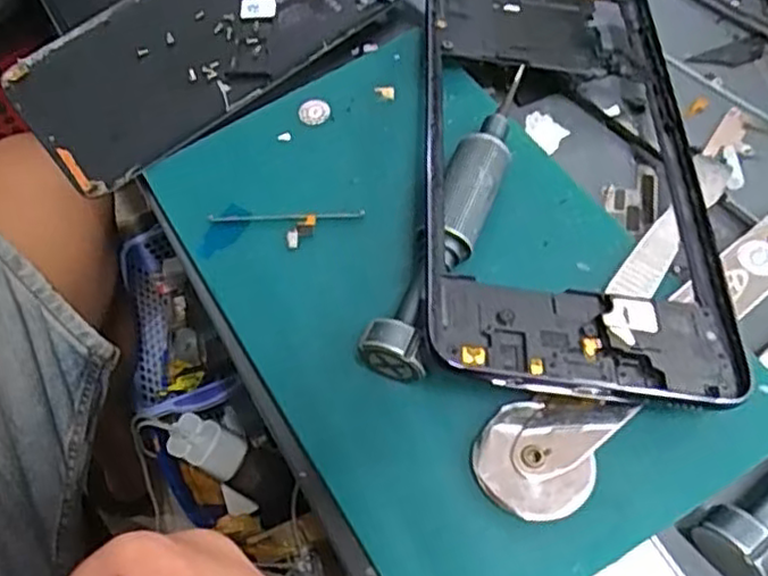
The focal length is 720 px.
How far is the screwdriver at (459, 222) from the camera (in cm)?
20.1
